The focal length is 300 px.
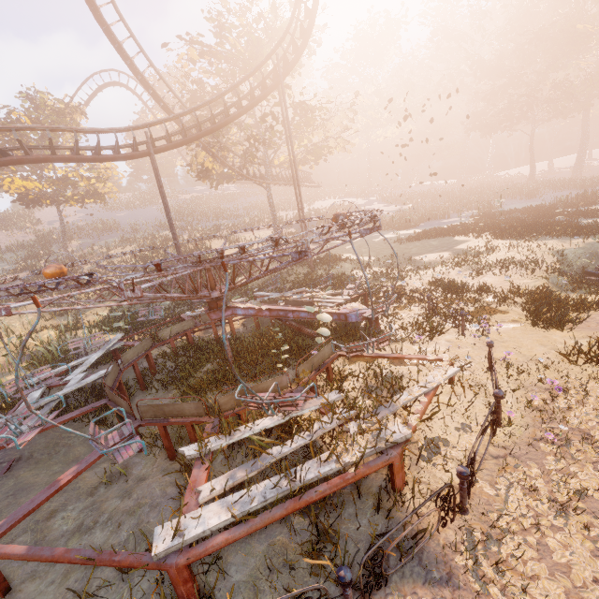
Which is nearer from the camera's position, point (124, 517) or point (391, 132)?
point (124, 517)

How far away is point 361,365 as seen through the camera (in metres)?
8.23

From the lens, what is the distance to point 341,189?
6275cm

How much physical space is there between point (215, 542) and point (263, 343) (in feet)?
22.3

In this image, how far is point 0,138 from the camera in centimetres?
2809

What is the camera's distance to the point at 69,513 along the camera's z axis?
5.59 metres

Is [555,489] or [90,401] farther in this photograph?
[90,401]

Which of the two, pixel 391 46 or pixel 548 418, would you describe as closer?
pixel 548 418

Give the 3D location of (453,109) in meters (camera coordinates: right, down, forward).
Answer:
(35.86, -44.14, 69.75)

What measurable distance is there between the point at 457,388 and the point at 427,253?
48.4ft

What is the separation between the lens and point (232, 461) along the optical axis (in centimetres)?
577

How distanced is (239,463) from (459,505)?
3712 millimetres

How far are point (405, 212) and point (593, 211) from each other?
21.2 m

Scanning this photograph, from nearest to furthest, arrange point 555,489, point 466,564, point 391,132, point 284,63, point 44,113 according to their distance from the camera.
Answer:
1. point 466,564
2. point 555,489
3. point 284,63
4. point 44,113
5. point 391,132

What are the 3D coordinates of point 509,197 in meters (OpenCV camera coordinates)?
(29.20, -14.11, 41.62)

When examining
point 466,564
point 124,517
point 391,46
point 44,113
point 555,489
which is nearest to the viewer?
point 466,564

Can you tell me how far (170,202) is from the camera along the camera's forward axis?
61.0 meters

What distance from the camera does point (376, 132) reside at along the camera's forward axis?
6069cm

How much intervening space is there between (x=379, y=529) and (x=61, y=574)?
189 inches

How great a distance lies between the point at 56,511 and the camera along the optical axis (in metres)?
5.68

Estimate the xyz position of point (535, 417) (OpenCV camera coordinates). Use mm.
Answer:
(4331, 2170, 5488)

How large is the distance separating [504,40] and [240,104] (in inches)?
2227

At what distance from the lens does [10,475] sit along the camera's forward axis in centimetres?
697
